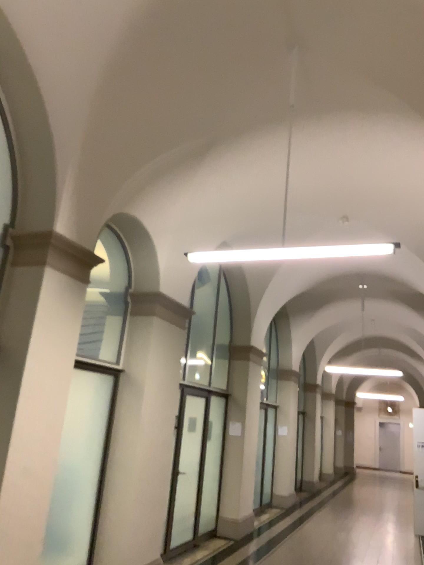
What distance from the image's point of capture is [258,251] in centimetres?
351

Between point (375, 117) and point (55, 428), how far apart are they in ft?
12.6

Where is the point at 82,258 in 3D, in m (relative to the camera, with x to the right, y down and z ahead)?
(-1.08, -0.15, 3.94)

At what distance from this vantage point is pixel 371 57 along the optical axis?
12.4ft

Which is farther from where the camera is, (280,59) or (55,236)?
(280,59)

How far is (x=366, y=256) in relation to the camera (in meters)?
3.28

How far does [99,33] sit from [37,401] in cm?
271

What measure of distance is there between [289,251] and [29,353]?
2039 millimetres

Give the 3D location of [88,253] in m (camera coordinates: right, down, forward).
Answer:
(-1.04, -0.19, 4.00)

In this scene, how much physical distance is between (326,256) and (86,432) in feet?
9.72

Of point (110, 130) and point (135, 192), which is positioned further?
point (135, 192)

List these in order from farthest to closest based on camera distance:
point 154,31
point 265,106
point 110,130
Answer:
point 265,106 → point 110,130 → point 154,31

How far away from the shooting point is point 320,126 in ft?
15.6

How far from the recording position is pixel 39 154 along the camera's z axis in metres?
3.69

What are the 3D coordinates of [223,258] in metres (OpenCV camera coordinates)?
(0.09, -0.14, 3.69)

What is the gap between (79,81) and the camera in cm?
356

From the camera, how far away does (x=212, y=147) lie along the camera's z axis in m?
4.84

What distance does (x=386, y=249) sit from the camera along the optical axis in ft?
10.6

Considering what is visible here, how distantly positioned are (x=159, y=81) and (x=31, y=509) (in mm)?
3404

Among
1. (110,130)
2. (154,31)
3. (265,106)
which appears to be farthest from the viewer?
(265,106)

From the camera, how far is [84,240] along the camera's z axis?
396 cm

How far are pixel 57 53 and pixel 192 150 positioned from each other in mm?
1645

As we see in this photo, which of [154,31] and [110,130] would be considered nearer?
[154,31]
